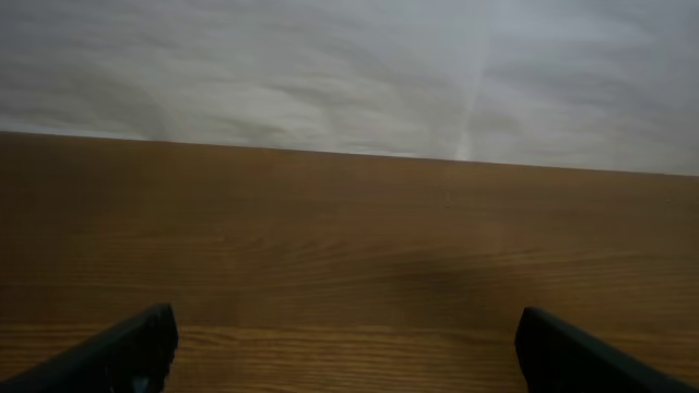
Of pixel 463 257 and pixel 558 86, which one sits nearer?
pixel 463 257

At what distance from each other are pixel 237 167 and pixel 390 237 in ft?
0.898

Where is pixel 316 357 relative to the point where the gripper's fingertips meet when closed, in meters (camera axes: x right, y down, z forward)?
(-0.021, 0.093, 0.187)

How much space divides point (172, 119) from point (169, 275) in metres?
0.345

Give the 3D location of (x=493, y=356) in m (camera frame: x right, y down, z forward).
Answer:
(0.128, 0.135, 0.298)

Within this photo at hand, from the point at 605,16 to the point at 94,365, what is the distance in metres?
0.715

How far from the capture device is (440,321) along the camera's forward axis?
326 millimetres

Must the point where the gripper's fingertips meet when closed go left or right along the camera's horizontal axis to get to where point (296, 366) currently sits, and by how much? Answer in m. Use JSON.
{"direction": "left", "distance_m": 0.035}

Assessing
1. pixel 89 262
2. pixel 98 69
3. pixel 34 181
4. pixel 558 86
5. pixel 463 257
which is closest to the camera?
pixel 89 262

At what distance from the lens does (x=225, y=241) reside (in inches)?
15.69

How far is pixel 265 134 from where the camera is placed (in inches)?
24.38

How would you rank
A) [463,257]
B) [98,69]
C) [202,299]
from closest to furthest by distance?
1. [202,299]
2. [463,257]
3. [98,69]

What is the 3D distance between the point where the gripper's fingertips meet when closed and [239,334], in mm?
231

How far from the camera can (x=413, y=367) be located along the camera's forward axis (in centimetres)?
28.3

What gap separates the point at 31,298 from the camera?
1.009 ft

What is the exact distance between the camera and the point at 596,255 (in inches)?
17.09

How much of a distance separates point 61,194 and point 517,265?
567 millimetres

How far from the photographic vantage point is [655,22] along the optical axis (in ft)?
1.765

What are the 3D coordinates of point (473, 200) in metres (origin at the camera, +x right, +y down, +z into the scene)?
(0.198, 0.005, 0.530)

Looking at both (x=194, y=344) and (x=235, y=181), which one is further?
(x=235, y=181)

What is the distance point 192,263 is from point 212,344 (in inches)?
4.15

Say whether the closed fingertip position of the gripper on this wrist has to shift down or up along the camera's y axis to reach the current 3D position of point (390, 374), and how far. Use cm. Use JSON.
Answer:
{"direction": "down", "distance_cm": 10.3}

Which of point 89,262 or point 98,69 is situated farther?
point 98,69

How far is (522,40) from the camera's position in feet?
1.804

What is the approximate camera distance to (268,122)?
60.7 cm

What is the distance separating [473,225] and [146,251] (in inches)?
15.57

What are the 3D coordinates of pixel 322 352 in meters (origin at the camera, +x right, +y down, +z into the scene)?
(-0.015, 0.127, 0.289)
